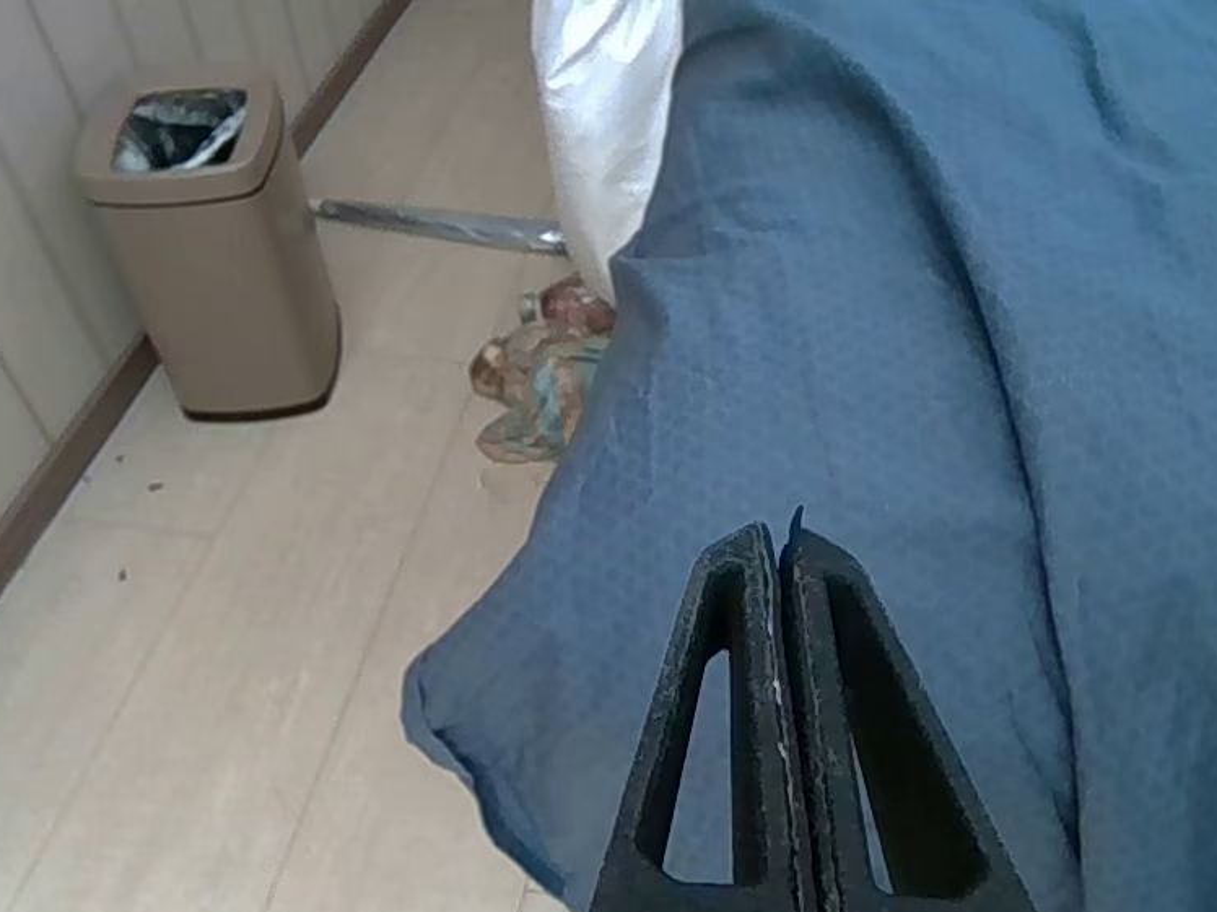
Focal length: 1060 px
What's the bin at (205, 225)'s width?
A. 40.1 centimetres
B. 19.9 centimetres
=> B. 19.9 centimetres
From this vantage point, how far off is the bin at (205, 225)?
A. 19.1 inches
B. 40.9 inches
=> B. 40.9 inches
